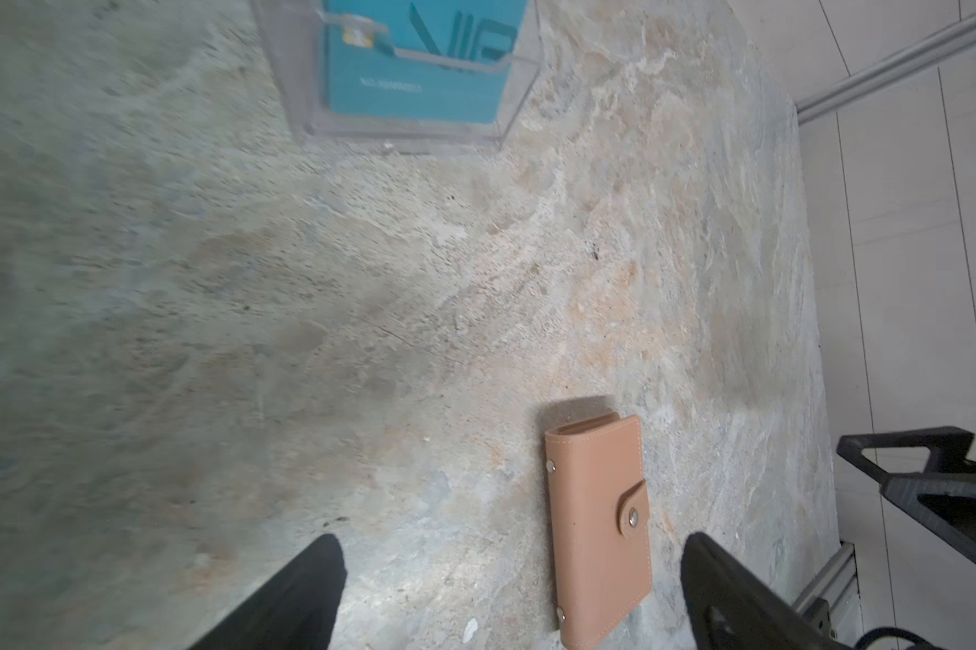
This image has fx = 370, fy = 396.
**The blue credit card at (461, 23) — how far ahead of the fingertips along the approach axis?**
130 mm.

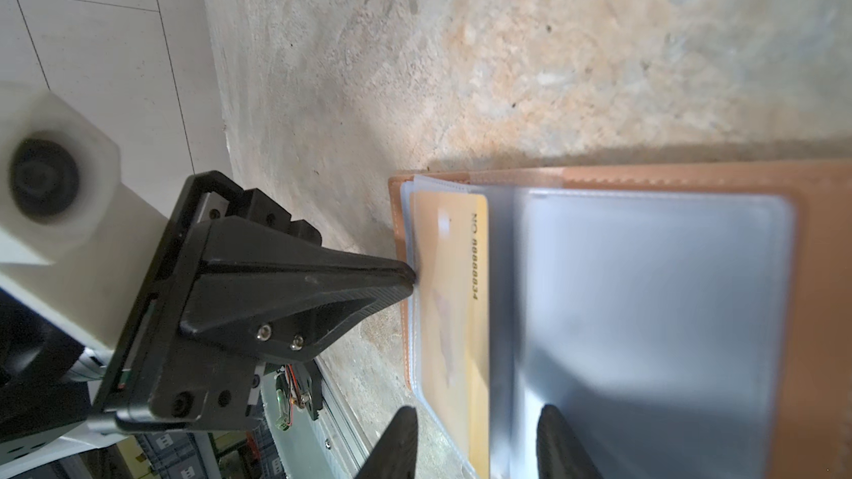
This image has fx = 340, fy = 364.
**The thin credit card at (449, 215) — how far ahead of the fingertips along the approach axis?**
47 mm.

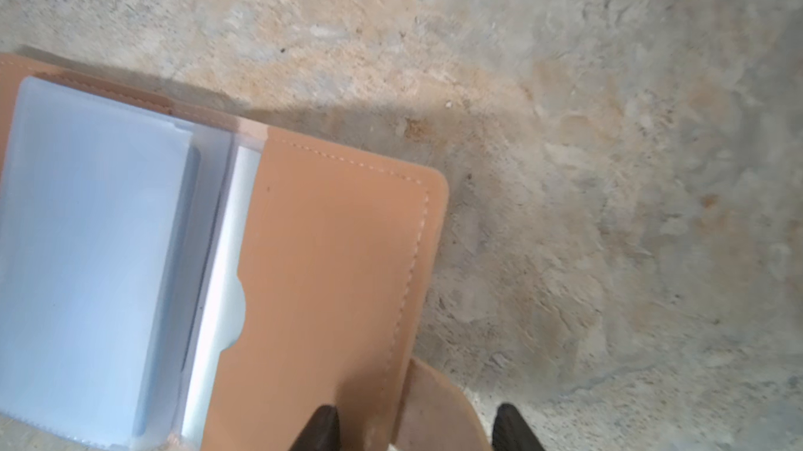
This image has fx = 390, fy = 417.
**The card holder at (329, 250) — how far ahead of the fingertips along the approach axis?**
22 mm.

